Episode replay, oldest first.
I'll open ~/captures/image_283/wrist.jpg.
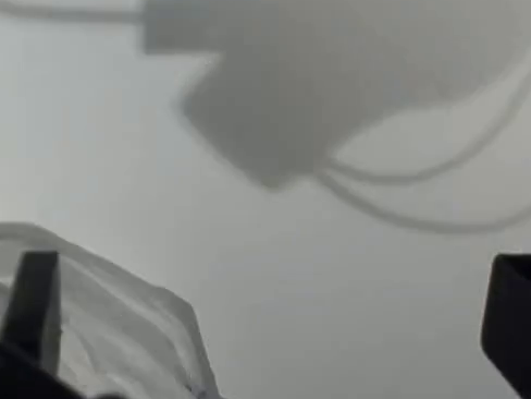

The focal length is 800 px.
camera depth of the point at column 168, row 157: 48.3cm
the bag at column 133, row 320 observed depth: 47.1cm
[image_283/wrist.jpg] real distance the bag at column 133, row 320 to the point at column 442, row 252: 22.6cm
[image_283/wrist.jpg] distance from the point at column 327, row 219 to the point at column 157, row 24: 17.5cm
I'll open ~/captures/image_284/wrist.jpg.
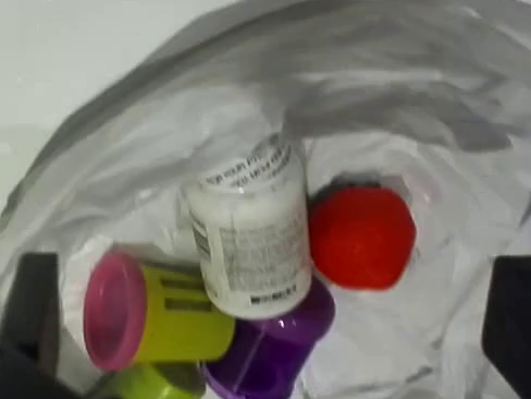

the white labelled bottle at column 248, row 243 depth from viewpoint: 30.2cm
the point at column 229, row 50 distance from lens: 27.5cm
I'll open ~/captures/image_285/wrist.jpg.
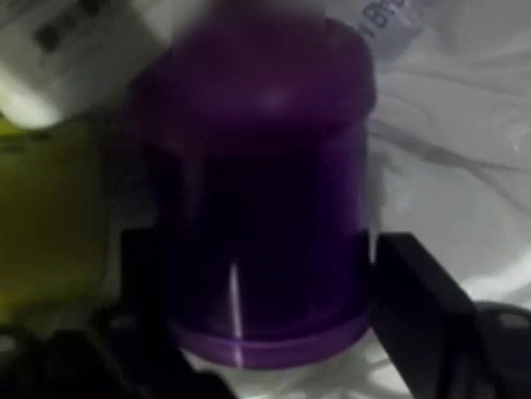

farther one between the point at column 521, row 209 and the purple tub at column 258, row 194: the point at column 521, row 209
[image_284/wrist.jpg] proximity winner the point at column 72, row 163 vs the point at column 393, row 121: the point at column 72, row 163
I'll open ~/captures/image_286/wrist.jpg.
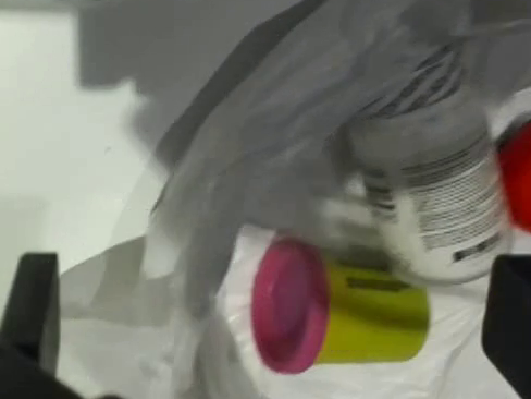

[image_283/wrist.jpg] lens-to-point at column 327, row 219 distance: 53.8cm
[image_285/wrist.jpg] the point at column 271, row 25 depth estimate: 14.2cm
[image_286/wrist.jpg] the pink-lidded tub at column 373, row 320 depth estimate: 30.6cm
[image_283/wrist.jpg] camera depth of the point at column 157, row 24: 45.0cm
